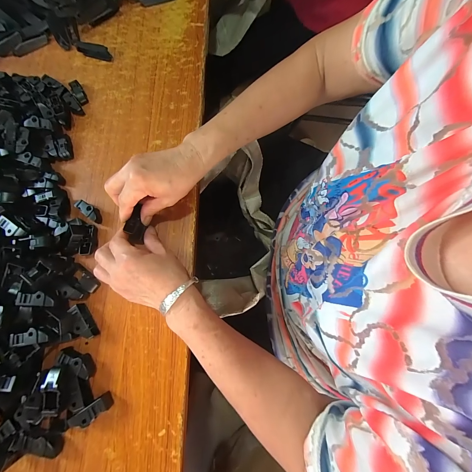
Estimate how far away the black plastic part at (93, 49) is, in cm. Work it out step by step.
Endpoints: (74, 45), (112, 55)
Physical size ≈ 7.3 cm
Size in the image = √((112 - 74)² + (55 - 45)²) = 39 px
Focal length ≈ 230 px
Depth = focal length · physical size / size in the image = 230 · 7.3 / 39 = 43.1 cm
